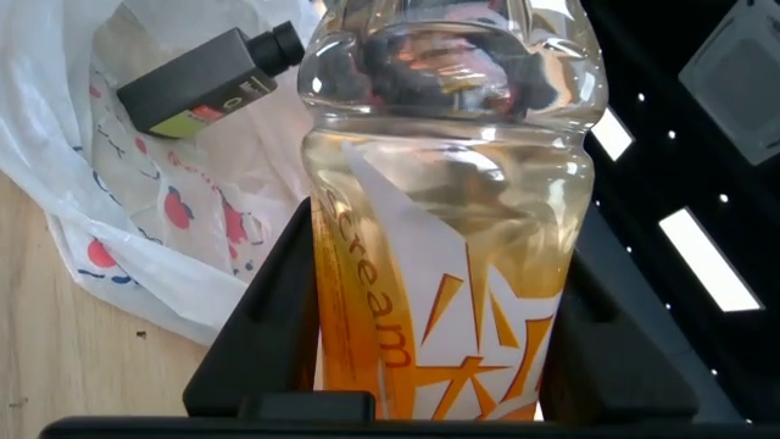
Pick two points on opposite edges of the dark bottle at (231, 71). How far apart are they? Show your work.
True span ≈ 14.3 cm
Endpoints: (133, 123), (298, 36)
Span in the image = √((298 - 133)² + (123 - 36)²) = 187 px
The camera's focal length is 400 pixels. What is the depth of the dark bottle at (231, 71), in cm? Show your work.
Depth = focal length · true span / span in the image = 400 · 14.3 / 187 = 30.6 cm
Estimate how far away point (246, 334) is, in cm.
7.5
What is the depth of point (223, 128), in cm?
41.2
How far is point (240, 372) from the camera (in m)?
0.068
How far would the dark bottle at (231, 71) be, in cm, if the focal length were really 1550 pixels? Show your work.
Depth = focal length · true span / span in the image = 1550 · 14.3 / 187 = 118.5 cm
